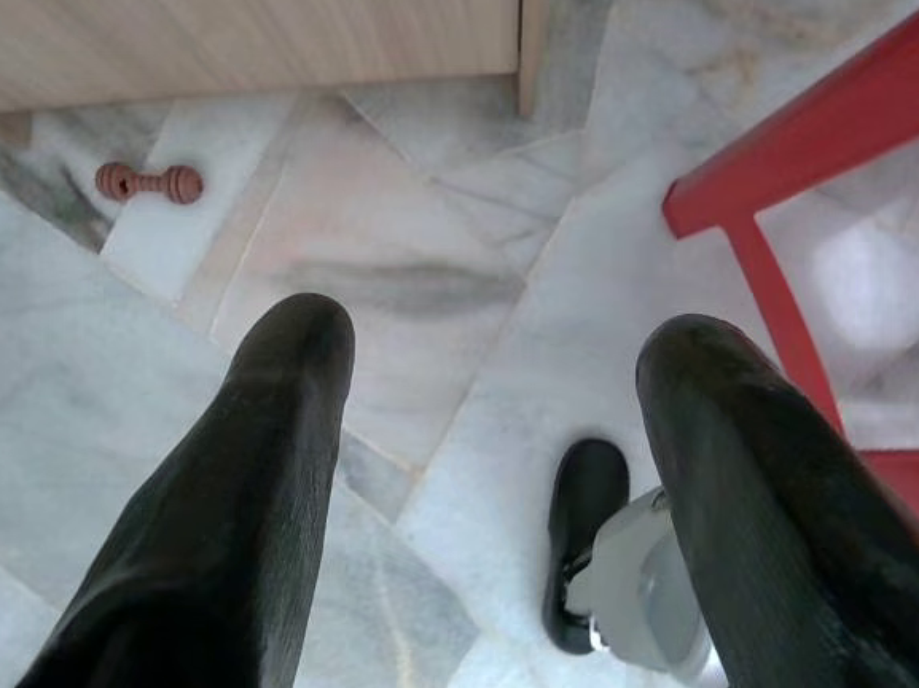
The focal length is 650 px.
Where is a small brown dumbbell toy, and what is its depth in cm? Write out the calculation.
Pixel: (150, 182)
Edges: (96, 182), (202, 185)
Size in the image = sqrt((202 - 96)^2 + (185 - 182)^2) = 106 px
Real size ≈ 11.5 cm
Distance from the camera = focal length * real size / size in the image = 650 * 11.5 / 106 = 70.5 cm
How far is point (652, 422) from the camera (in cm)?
10.1
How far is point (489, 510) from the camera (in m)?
0.631
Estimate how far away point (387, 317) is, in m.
0.660
